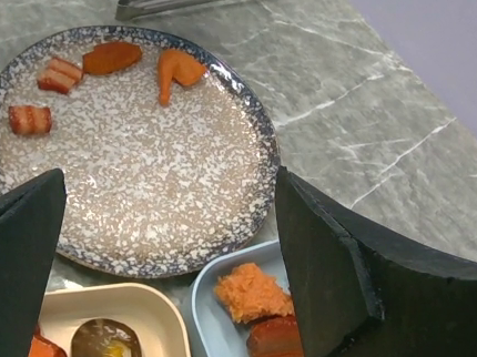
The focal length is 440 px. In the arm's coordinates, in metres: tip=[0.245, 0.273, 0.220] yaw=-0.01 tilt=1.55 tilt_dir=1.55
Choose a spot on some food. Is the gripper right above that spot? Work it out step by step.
Food: pixel (178, 67)
Where the gripper would land: (107, 327)
Gap right in the image ≈ 0.042 m
Gap up in the image ≈ 0.253 m
Image right, in the arm's axes = (cos(yaw), sin(yaw)) = (cos(-0.01), sin(-0.01)) = (1.000, -0.010)
Image up, in the arm's axes = (-sin(yaw), cos(yaw)) = (0.010, 1.000)
Move = gap right · image right + gap up · image up = 0.042 · (1.000, -0.010) + 0.253 · (0.010, 1.000) = (0.045, 0.253) m
New position = tip + move = (0.245, 0.273) + (0.045, 0.253) = (0.290, 0.526) m
Distance to move = √(0.045² + 0.253²) = 0.257 m
Lined up (within 0.02 m)? 0.257 ≥ 0.02, so no
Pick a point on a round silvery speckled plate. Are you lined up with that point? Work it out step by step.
Round silvery speckled plate: pixel (170, 184)
Where the gripper would land: (107, 327)
Gap right in the image ≈ 0.042 m
Gap up in the image ≈ 0.123 m
Image right, in the arm's axes = (cos(yaw), sin(yaw)) = (cos(-0.01), sin(-0.01)) = (1.000, -0.010)
Image up, in the arm's axes = (-sin(yaw), cos(yaw)) = (0.010, 1.000)
Move = gap right · image right + gap up · image up = 0.042 · (1.000, -0.010) + 0.123 · (0.010, 1.000) = (0.043, 0.123) m
New position = tip + move = (0.245, 0.273) + (0.043, 0.123) = (0.288, 0.396) m
Distance to move = √(0.043² + 0.123²) = 0.130 m
Lined up (within 0.02 m)? 0.130 ≥ 0.02, so no
